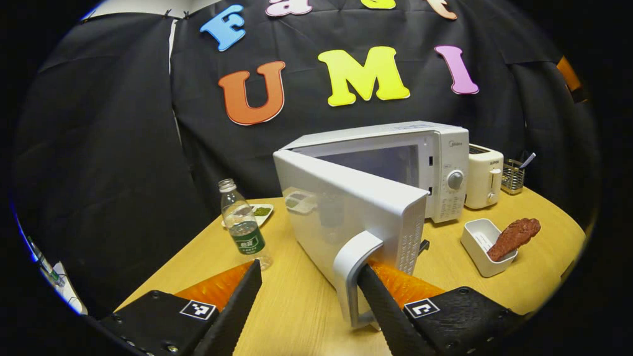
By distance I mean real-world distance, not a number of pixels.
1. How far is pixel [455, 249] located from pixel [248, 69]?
roughly 943mm
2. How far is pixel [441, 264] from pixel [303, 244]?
roughly 269mm
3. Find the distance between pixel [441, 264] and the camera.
roughly 269mm
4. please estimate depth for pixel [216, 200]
roughly 821mm
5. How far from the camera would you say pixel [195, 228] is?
roughly 762mm
